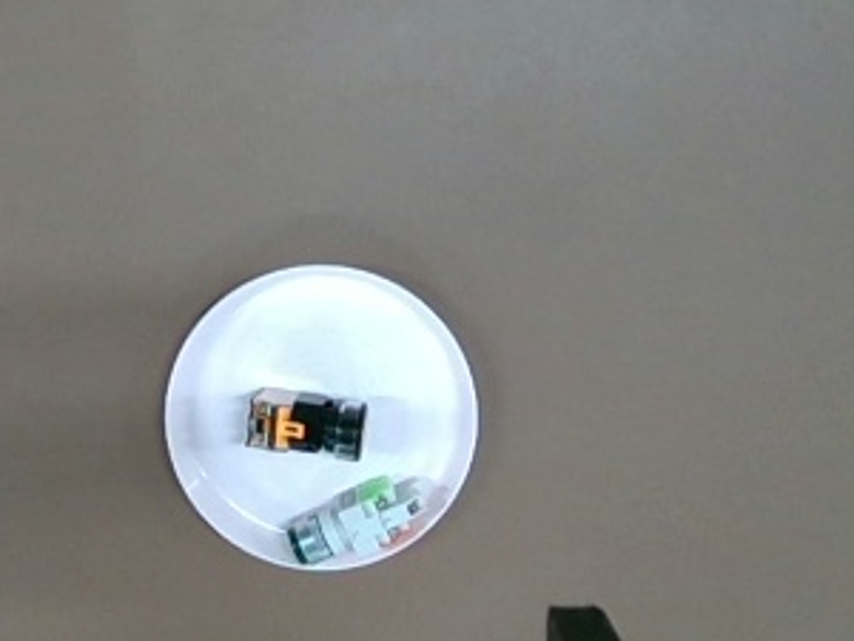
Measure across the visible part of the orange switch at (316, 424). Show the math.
Physical size ≈ 6.6 cm
Edges: (249, 417), (363, 430)
Size in the image = sqrt((363 - 249)^2 + (430 - 417)^2) = 115 px
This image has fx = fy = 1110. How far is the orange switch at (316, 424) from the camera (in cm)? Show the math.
Depth = focal length * physical size / size in the image = 1110 * 6.6 / 115 = 63.7 cm
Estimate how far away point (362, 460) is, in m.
0.666
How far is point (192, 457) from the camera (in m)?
0.661
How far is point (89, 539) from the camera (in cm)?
67.9
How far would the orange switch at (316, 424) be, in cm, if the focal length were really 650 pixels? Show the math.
Depth = focal length * physical size / size in the image = 650 * 6.6 / 115 = 37.3 cm
